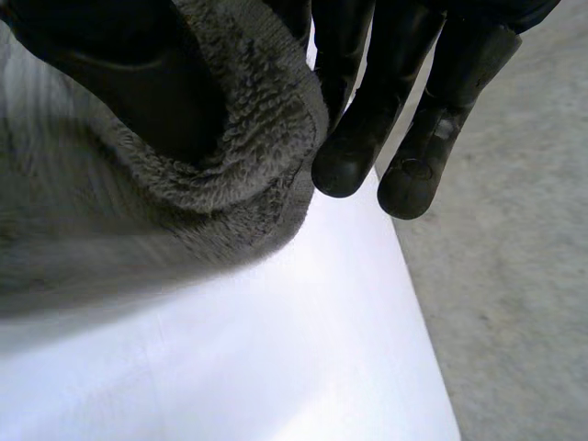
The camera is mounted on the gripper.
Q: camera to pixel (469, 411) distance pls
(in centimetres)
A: Approximately 66.5 cm.
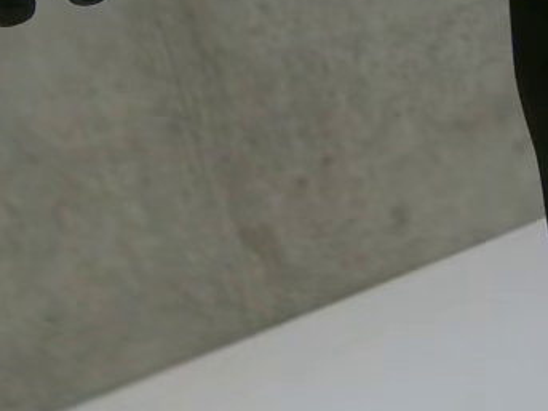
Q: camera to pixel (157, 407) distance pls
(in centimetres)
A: Approximately 61.8 cm.
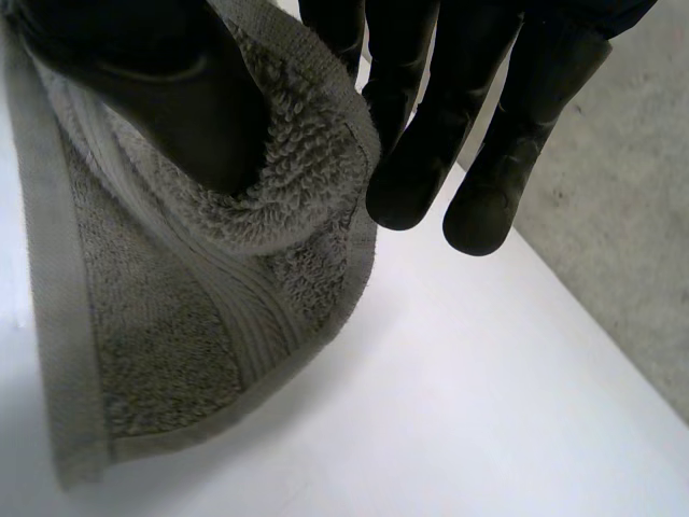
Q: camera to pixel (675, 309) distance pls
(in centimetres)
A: Approximately 54.8 cm.
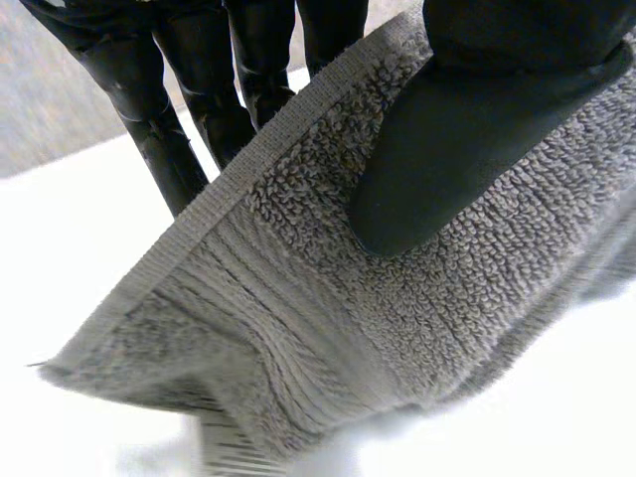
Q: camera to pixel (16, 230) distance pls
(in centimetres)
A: Approximately 42.7 cm.
